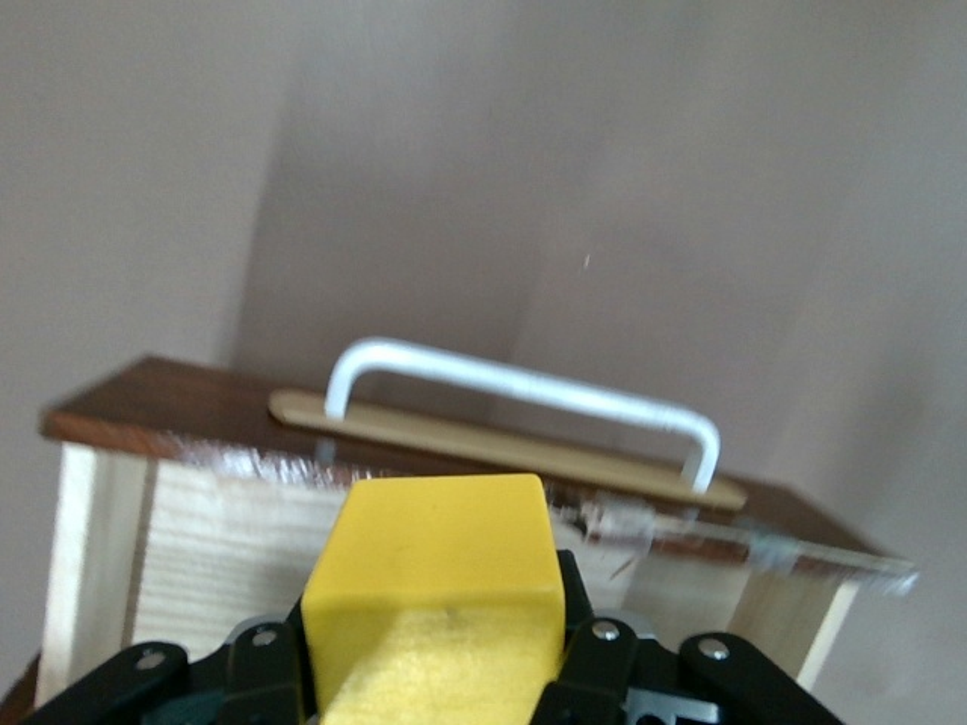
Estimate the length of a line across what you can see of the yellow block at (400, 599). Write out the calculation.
Real span ~ 5.0 cm
Edges: (301, 599), (564, 599)
Span in pixels = 564 - 301 = 263 px
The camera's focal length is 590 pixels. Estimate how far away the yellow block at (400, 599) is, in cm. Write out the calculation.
Distance from the camera = focal length * real span / span in pixels = 590 * 5.0 / 263 = 11.2 cm
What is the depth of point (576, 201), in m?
0.36
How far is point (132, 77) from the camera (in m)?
0.31
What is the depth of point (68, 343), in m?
0.34
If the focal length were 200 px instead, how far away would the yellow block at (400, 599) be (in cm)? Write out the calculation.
Distance from the camera = focal length * real span / span in pixels = 200 * 5.0 / 263 = 3.8 cm
